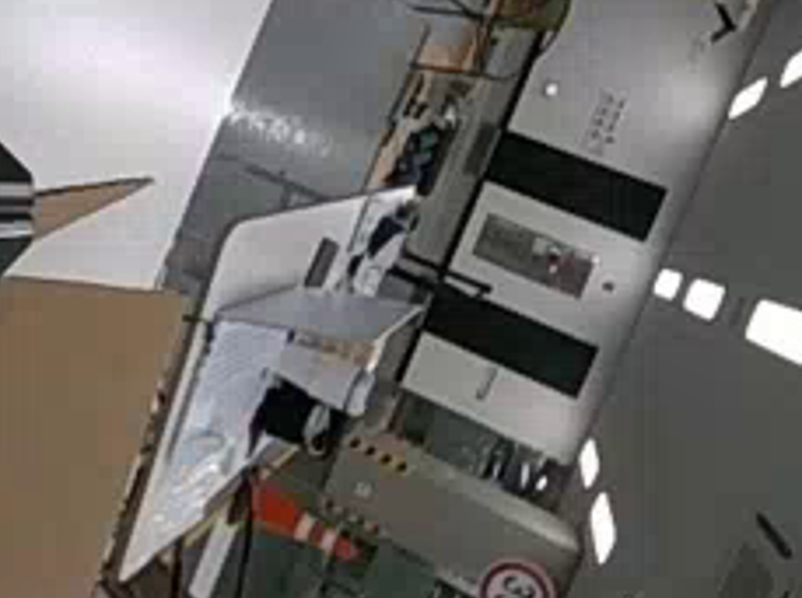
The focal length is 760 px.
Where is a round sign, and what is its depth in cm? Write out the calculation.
Location: (520, 596)
Edges: (481, 596), (555, 596)
Size in the image = 555 - 481 = 74 px
Physical size ≈ 43.4 cm
Distance = focal length × physical size / size in the image = 760 × 43.4 / 74 = 445.7 cm
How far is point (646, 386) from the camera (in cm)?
780.9
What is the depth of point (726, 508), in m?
4.474
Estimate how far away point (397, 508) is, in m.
7.932
